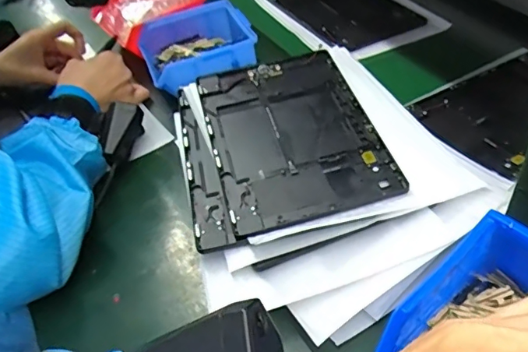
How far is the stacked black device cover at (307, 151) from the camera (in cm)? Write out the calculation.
Edges: (195, 239), (405, 176)
Actual span ≈ 21.8 cm
Apparent span = sqrt((405 - 195)^2 + (239 - 176)^2) = 219 px
Focal length ≈ 490 px
Distance from the camera = focal length * actual span / apparent span = 490 * 21.8 / 219 = 48.8 cm
